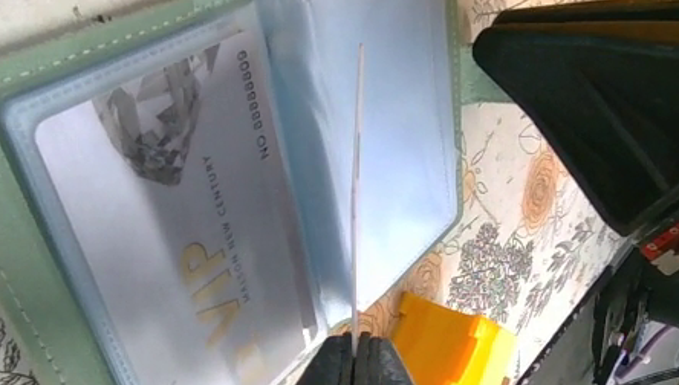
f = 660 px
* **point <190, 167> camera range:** 14 centimetres
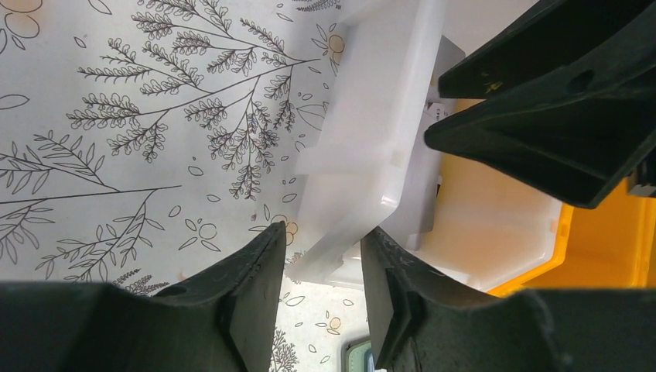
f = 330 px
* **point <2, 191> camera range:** 12 centimetres
